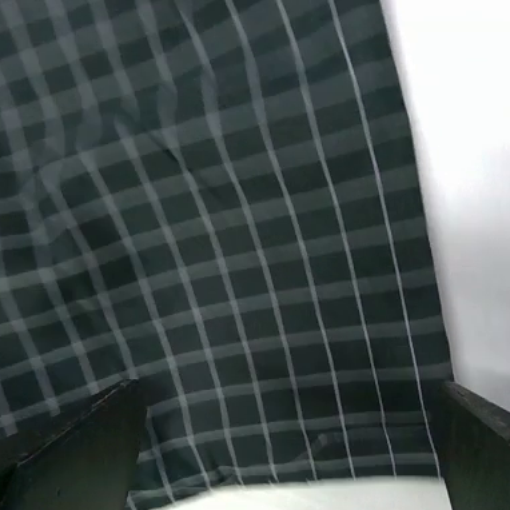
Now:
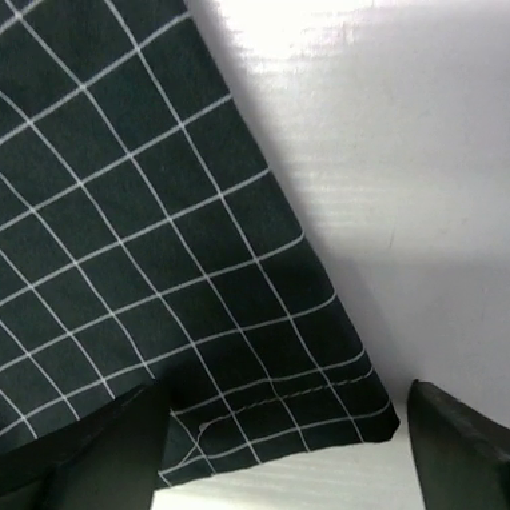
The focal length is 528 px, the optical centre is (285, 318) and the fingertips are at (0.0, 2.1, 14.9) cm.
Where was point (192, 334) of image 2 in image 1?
[336, 365]
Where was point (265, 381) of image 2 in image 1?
[378, 412]
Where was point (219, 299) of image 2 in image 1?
[367, 346]
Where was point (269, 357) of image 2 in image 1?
[387, 394]
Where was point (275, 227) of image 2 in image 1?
[426, 303]
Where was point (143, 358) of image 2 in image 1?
[293, 374]
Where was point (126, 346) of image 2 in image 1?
[281, 362]
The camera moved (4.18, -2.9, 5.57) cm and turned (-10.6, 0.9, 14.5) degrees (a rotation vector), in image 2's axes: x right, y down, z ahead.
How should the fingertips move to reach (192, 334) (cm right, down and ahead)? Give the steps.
Same point in image 1: (336, 365)
Lens distortion: small
Without the rotation = (336, 365) rotated by (10.6, -0.9, -14.5) degrees = (326, 255)
Parallax in x = 326 - 192 = 134 px
Pixels from centre = 326 - 285 = 41 px
Depth = (focal length × move right - pixels from centre × move ahead) / parallax = (528 × 4.18 - 41 × 5.57) / 134 = (2207.04 - 228.37) / 134 = 1978.67 / 134 = 14.8 cm
Right of the camera = (x - centre x) × depth / focal length = (192 - 285) × 14.8 / 528 = -2.6 cm
Down from the camera = (y - centre y) × depth / focal length = (334 - 318) × 14.8 / 528 = 0.4 cm
From the fingertips = (right, down, depth) - fingertips = (-2.6, 0.4, 14.8) - (0.0, 2.1, 14.9) = (-2.6, -1.7, -0.1) cm
Between the fingers? maybe
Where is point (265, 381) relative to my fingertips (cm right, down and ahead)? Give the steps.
Same point in image 1: (378, 412)
Lens distortion: small
Without the rotation = (378, 412) rotated by (10.6, -0.9, -14.5) degrees = (377, 289)
Parallax in x = 377 - 265 = 112 px
Pixels from centre = 377 - 285 = 92 px
Depth = (focal length × move right - pixels from centre × move ahead) / parallax = (528 × 4.18 - 92 × 5.57) / 112 = (2207.04 - 512.44) / 112 = 1694.6 / 112 = 15.1 cm
Right of the camera = (x - centre x) × depth / focal length = (265 - 285) × 15.1 / 528 = -0.6 cm
Down from the camera = (y - centre y) × depth / focal length = (381 - 318) × 15.1 / 528 = 1.8 cm
From the fingertips = (right, down, depth) - fingertips = (-0.6, 1.8, 15.1) - (0.0, 2.1, 14.9) = (-0.6, -0.3, 0.2) cm
Between the fingers? yes
